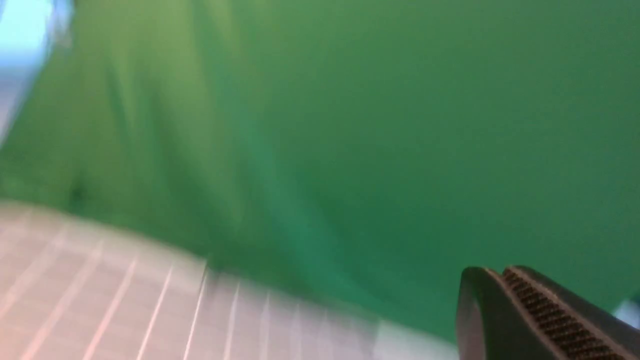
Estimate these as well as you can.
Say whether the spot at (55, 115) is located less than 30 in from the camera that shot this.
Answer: yep
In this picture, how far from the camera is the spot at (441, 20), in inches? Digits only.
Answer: 21.8
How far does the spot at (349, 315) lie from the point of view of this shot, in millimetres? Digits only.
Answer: 695
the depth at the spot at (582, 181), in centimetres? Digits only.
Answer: 66.7
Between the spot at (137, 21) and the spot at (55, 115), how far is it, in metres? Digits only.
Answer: 0.157
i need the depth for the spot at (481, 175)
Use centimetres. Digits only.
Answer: 64.7
